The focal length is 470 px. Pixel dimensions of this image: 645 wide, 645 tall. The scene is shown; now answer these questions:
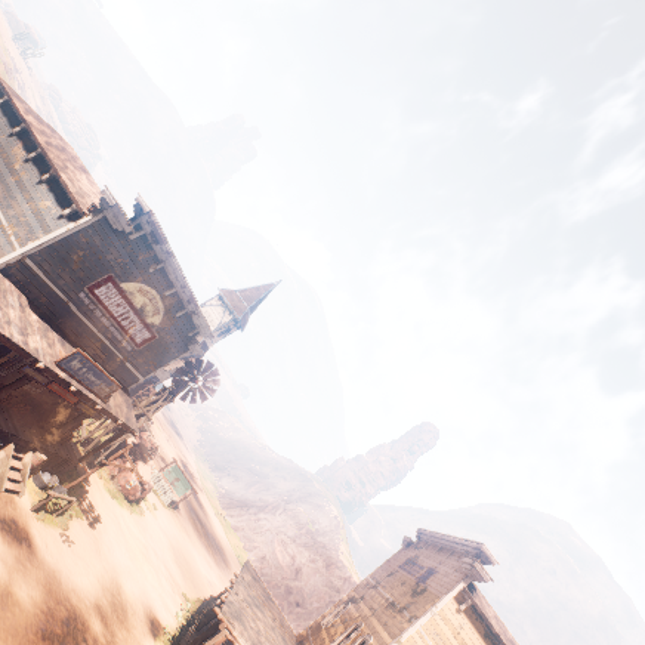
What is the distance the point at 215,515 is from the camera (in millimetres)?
55235

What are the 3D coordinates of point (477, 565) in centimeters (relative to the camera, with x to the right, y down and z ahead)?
(560, 887, 1704)

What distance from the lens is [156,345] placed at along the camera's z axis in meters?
21.2

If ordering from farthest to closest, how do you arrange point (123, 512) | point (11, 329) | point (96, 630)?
point (123, 512), point (96, 630), point (11, 329)

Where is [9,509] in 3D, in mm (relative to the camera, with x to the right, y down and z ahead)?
(-10314, 6167, 15336)

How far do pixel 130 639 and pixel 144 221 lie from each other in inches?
610

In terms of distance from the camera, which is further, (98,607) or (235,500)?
(235,500)

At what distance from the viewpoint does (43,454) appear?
1779cm

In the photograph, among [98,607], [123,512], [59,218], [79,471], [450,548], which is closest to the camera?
[59,218]

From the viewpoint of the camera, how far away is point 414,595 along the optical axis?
19.0m

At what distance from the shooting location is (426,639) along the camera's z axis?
53.7 feet

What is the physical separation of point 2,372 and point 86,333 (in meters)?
3.00

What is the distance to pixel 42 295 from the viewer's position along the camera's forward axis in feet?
50.3

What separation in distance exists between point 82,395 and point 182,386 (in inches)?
407

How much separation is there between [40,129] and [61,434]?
11315mm

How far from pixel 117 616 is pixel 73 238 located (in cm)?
1416

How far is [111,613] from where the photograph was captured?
17.4 meters

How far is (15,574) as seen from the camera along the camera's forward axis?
1351 cm

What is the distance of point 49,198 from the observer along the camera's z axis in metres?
14.8

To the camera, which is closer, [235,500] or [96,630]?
[96,630]

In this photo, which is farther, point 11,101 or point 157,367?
point 157,367

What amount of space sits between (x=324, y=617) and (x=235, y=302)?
30.8m

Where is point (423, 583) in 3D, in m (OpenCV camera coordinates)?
(4.20, 10.92, 19.52)
